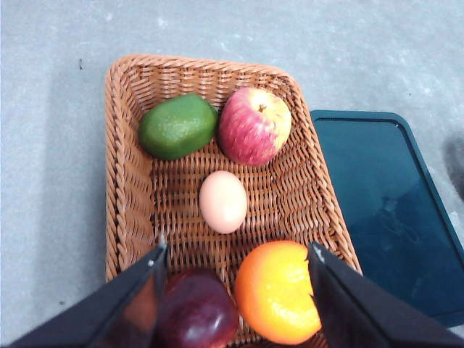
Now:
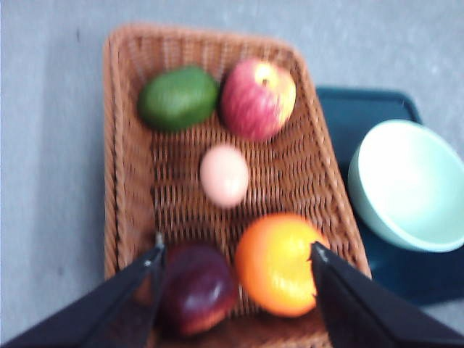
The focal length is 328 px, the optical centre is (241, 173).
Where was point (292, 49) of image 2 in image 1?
[287, 75]
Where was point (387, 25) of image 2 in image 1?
[380, 48]
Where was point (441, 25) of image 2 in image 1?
[433, 46]
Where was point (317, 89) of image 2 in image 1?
[313, 112]
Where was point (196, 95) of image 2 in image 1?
[195, 122]
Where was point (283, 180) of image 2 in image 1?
[281, 205]
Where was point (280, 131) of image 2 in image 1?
[278, 156]
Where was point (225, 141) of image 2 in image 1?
[224, 167]
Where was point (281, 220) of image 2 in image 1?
[280, 246]
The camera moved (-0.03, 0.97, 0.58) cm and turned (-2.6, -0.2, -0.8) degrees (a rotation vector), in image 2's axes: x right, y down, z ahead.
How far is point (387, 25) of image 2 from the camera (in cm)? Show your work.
Match in image 1: (380, 48)
Lens distortion: small
Corrected for the turn = (380, 48) rotated by (2.6, 0.2, 0.8) degrees = (386, 32)
Parallax in y = 32 - 25 = 7 px, too small to triangulate
Depth by eye: about 53.1 cm
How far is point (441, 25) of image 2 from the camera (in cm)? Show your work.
Match in image 1: (433, 46)
Lens distortion: small
Corrected for the turn = (433, 46) rotated by (2.6, 0.2, 0.8) degrees = (440, 31)
Parallax in y = 31 - 25 = 6 px, too small to triangulate
Depth by eye: about 57.8 cm
